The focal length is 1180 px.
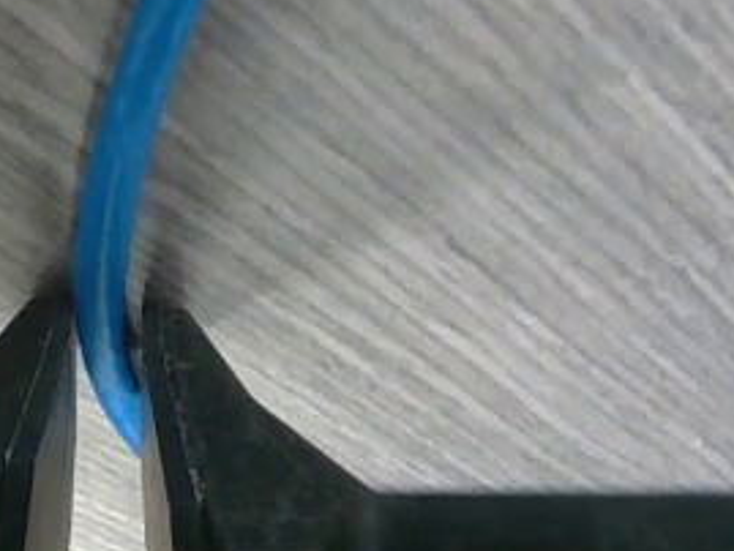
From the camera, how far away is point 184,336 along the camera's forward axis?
0.410 feet

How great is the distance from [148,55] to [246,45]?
11mm

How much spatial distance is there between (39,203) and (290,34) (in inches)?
1.39

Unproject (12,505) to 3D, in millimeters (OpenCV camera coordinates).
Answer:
(-25, 16, 81)

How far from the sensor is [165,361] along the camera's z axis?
116 mm

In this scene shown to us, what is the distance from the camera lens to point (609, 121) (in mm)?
137

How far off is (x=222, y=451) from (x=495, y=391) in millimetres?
85

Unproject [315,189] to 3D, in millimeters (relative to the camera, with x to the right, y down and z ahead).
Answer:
(-6, -10, 137)

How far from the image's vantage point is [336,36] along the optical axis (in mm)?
121

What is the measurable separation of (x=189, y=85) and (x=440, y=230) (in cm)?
3.9

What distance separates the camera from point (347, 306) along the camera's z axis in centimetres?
15.4

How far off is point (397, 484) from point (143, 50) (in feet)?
0.317

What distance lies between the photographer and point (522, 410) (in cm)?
17.9

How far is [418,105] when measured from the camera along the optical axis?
13.0 centimetres

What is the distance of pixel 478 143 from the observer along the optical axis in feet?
0.446

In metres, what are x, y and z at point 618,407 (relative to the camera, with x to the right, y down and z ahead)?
(0.035, 0.019, 0.182)

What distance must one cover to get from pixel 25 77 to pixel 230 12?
2.2 centimetres

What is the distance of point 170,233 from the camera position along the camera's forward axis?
0.138 m
